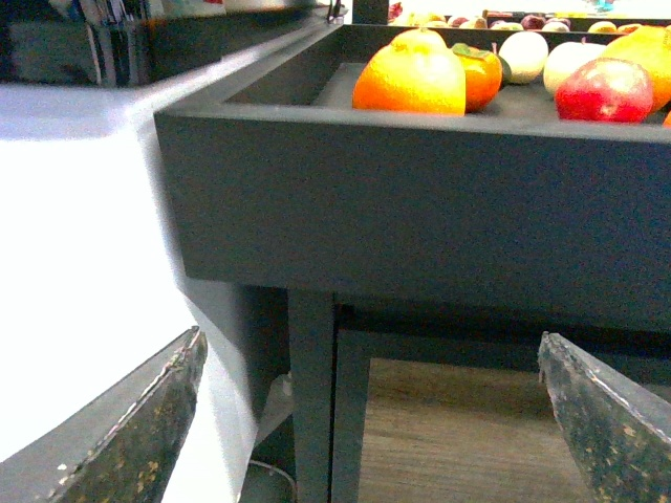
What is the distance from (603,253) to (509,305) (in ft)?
0.17

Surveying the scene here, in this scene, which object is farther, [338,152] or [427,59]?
[427,59]

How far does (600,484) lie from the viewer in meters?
0.08

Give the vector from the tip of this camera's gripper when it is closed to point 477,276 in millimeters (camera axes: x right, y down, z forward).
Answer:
(66, -11, 117)

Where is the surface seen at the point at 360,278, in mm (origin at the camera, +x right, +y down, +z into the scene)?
(14, 12, 225)

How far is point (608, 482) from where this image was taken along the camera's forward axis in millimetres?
77

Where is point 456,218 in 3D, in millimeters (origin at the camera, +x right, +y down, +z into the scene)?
(59, -18, 204)

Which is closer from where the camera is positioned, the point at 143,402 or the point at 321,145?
the point at 143,402

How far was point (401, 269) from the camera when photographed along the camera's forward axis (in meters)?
0.22

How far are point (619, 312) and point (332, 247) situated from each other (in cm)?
15.7

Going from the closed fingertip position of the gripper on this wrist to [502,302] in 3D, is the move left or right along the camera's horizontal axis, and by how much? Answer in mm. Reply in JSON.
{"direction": "right", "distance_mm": 82}

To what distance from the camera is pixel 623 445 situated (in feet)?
0.24

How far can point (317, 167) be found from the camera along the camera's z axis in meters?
0.20

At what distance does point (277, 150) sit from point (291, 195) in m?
0.02

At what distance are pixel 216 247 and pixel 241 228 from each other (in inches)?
0.77

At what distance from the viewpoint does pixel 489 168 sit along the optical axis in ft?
0.62

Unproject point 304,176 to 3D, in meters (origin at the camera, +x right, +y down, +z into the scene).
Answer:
(-0.014, -0.038, 0.200)

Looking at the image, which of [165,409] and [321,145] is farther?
[321,145]

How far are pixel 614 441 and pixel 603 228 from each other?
153 millimetres

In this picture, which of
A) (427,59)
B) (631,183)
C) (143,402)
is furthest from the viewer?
(427,59)

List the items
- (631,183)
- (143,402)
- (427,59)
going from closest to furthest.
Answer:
(143,402)
(631,183)
(427,59)

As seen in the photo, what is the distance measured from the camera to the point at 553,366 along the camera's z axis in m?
0.09

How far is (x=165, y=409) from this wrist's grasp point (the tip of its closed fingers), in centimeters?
4.8

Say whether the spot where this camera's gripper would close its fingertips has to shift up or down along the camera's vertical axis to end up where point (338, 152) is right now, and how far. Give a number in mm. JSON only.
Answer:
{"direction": "up", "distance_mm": 69}

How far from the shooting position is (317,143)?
191 millimetres

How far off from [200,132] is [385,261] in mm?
110

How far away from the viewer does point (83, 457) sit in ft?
0.20
